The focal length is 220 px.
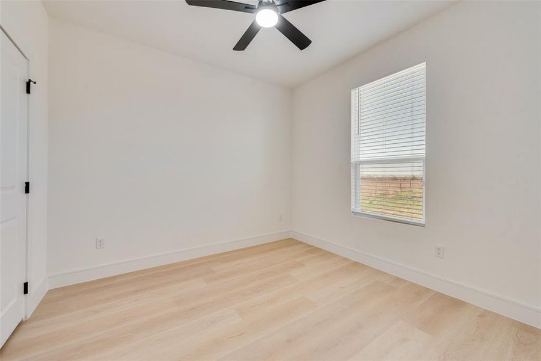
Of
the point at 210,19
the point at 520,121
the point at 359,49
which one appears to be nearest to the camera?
the point at 520,121

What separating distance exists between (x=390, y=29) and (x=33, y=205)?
3.76m

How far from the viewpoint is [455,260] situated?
80.9 inches

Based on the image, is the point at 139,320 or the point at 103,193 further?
the point at 103,193

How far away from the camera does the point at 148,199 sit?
8.82 feet

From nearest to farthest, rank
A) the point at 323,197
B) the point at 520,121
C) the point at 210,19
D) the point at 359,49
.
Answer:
the point at 520,121 < the point at 210,19 < the point at 359,49 < the point at 323,197

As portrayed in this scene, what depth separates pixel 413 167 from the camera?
238 centimetres

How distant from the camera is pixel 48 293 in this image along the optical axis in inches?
82.5

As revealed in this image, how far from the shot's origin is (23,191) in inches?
67.2

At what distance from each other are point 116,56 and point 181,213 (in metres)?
1.96

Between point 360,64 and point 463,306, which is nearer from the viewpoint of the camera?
point 463,306

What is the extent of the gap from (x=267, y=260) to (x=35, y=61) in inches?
120

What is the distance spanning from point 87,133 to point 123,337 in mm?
2002

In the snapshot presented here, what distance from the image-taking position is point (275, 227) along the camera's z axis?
384 cm

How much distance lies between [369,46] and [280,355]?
10.5ft

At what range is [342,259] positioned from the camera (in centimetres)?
298

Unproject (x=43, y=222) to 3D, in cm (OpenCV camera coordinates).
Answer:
(-213, 40, 209)

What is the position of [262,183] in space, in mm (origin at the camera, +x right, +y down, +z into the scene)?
(-134, 45, 3682)

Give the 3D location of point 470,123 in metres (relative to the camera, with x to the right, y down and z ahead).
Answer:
(1.76, -0.50, 1.95)

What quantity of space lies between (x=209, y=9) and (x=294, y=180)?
2.68m

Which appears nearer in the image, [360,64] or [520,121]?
[520,121]

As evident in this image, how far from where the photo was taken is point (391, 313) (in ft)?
5.97

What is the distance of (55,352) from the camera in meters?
1.40
